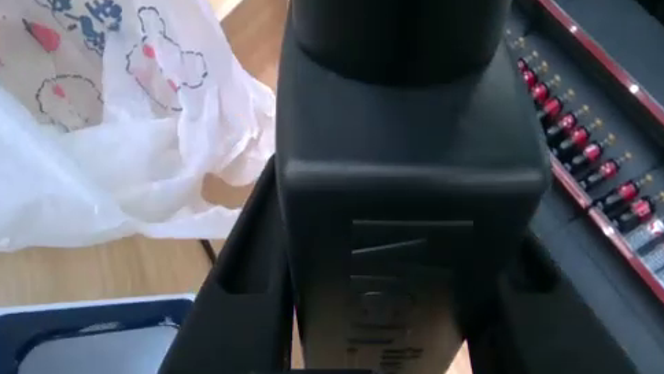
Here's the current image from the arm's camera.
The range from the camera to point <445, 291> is 7.5 centimetres.
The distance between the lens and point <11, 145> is 18.6 centimetres.
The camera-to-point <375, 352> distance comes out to 9.6 centimetres.
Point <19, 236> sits 21.6 centimetres from the camera.
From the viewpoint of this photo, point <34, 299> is 22.5 centimetres away.
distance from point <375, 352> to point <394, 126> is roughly 5.6 centimetres
